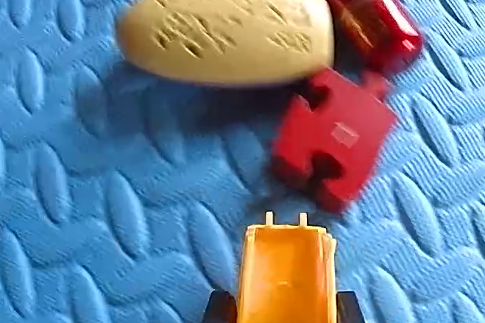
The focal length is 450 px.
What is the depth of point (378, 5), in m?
0.15
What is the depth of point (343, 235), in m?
0.15
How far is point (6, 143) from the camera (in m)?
0.15
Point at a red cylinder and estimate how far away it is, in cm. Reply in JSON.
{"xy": [366, 10], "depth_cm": 15.2}
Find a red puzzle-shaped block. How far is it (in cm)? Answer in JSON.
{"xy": [330, 140], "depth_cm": 14.2}
